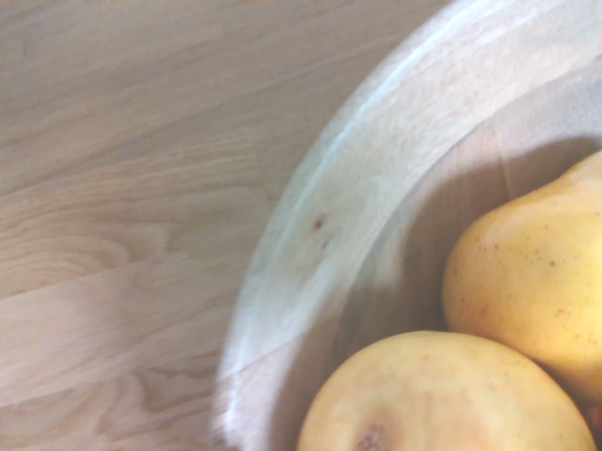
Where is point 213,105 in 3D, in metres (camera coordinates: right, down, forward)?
(-0.039, -0.051, 0.254)

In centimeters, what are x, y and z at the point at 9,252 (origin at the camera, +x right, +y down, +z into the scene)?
(-13.2, 1.5, 26.0)

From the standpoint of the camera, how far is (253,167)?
25.2 cm

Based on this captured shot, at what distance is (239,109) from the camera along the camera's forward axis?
254 mm

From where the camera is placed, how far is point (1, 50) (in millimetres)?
263

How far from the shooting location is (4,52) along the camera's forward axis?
0.263 meters

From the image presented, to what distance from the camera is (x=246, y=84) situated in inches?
9.99

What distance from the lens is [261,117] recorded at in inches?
9.94

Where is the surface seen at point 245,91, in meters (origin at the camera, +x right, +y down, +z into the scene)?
(-0.025, -0.057, 0.254)

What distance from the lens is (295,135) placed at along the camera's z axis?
251 mm

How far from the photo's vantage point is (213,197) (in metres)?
0.253

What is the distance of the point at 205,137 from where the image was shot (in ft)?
0.834
